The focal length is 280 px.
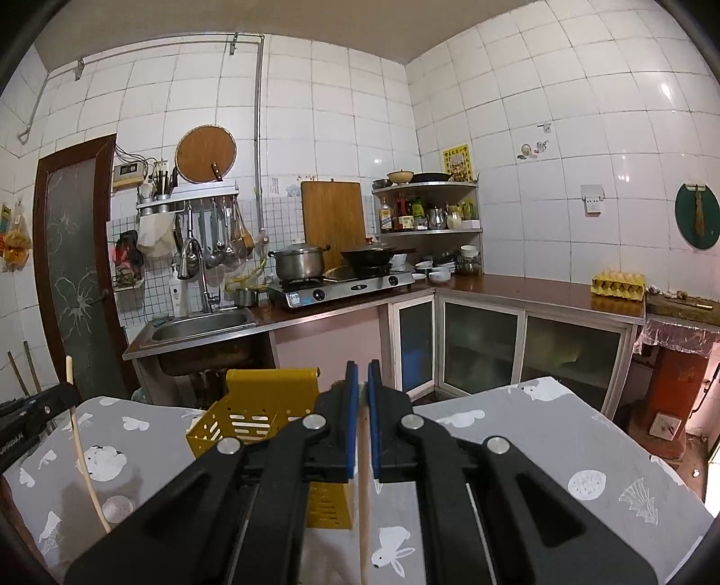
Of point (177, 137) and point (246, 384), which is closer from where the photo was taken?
point (246, 384)

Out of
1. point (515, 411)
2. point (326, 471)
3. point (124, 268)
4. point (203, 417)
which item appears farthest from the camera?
point (124, 268)

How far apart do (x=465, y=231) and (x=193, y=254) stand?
1.634 meters

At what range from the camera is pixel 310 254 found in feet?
4.222

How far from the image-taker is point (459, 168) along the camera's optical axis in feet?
5.945

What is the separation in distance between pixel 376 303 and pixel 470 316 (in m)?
0.497

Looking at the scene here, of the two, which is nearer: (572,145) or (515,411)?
(515,411)

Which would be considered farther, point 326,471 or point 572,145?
point 572,145

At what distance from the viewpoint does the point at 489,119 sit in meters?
1.476

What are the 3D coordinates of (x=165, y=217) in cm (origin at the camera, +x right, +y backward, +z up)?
(-98.4, -110.4, 39.2)

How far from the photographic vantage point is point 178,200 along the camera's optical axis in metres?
1.165

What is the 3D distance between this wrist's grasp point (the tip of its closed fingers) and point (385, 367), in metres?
1.365

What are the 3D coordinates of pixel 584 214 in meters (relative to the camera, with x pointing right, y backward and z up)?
(1.252, -1.130, 0.454)

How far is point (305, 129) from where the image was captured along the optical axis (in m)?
1.569

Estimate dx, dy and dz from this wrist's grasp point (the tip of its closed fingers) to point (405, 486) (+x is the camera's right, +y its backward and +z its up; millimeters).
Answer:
(52, -146, -195)

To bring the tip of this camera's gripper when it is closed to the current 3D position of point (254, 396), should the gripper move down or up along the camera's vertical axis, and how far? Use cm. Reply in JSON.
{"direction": "down", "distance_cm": 7.3}

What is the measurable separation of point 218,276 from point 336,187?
928mm

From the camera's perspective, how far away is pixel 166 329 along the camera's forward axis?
1039 millimetres

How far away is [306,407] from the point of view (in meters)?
0.275

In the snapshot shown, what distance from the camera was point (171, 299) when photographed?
123.9 centimetres

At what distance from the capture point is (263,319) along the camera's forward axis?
110.5cm

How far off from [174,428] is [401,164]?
2181 millimetres

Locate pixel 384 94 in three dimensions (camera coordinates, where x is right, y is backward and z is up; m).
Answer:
(0.194, -1.851, 1.664)

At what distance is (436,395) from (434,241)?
1.134m

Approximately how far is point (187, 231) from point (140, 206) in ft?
1.055

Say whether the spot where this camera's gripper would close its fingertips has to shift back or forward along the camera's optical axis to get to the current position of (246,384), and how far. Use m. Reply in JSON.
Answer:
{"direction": "forward", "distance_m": 0.142}

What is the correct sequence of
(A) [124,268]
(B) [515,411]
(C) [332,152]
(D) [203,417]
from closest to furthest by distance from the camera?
(D) [203,417] < (B) [515,411] < (A) [124,268] < (C) [332,152]
